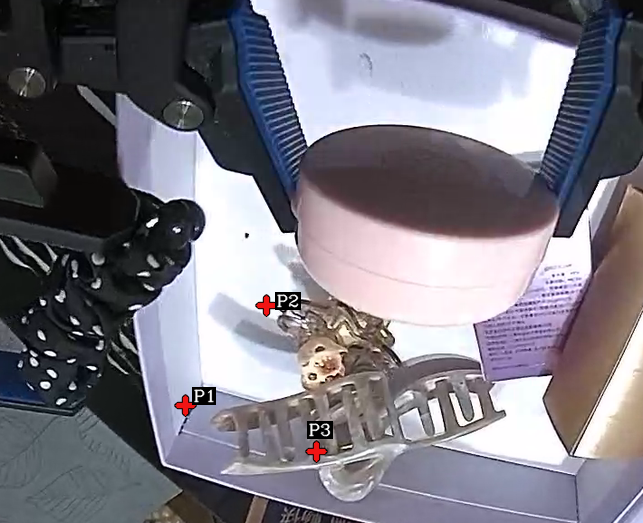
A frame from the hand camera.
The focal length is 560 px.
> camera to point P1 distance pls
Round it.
About 28 centimetres.
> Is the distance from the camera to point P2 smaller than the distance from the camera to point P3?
Nope.
